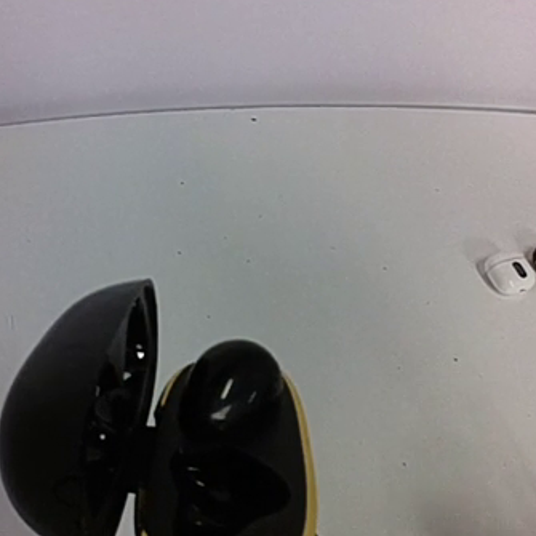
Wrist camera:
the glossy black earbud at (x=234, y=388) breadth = 0.6 in
